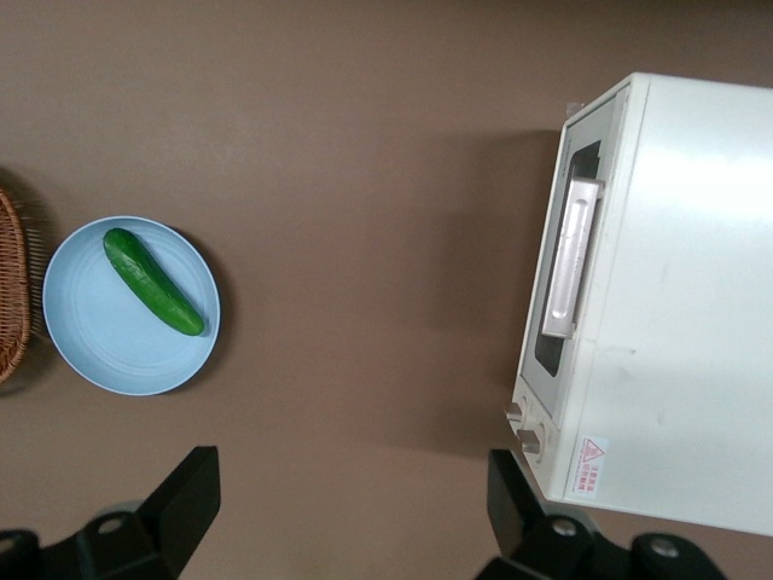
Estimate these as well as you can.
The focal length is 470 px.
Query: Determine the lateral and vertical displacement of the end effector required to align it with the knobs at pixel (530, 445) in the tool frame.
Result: 0.139 meters right / 0.128 meters down.
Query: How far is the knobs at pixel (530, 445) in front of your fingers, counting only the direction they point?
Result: 0.269 meters.
